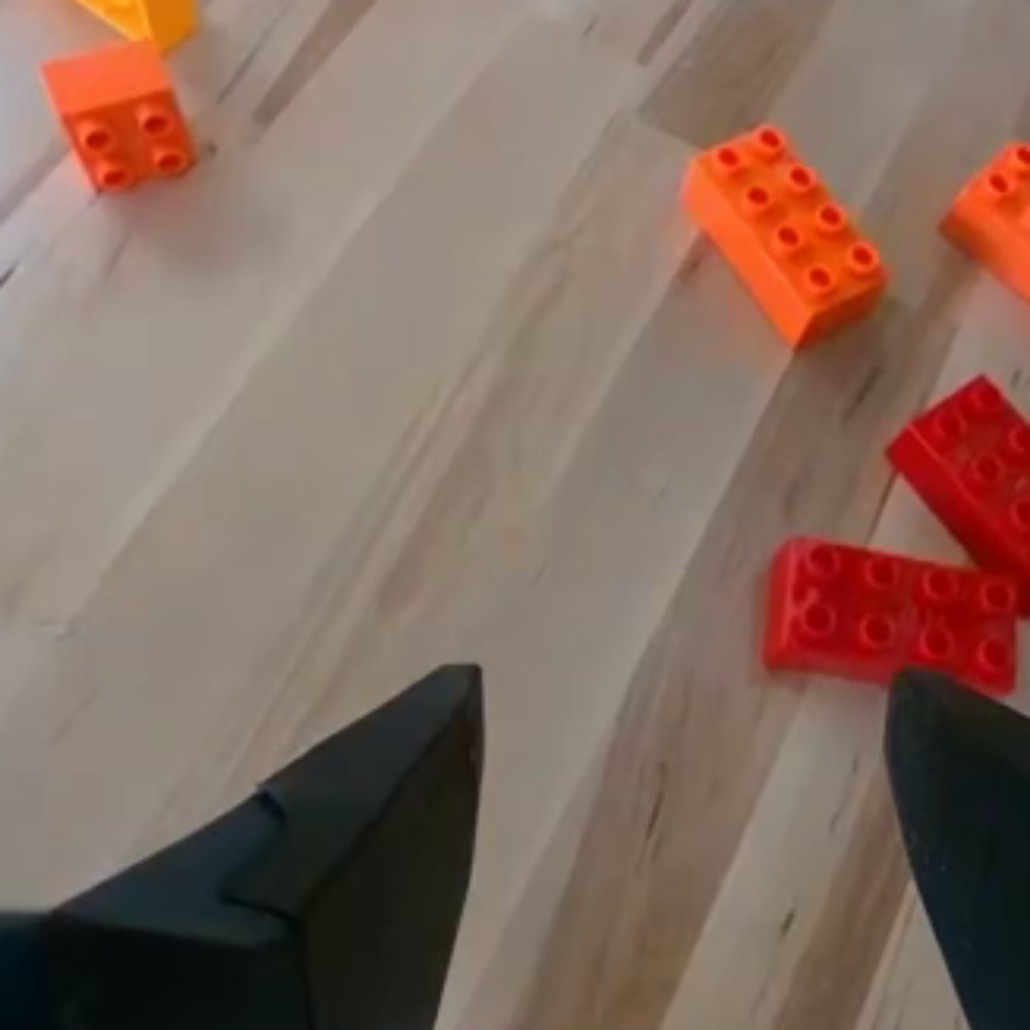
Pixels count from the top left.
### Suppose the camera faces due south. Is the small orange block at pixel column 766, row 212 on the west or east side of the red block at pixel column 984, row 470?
East.

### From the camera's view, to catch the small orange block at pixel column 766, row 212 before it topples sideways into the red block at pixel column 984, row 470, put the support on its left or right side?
Right.

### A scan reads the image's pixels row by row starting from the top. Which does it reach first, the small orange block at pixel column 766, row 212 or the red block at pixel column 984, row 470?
The small orange block.

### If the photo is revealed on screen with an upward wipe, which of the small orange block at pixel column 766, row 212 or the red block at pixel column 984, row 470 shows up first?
The red block.

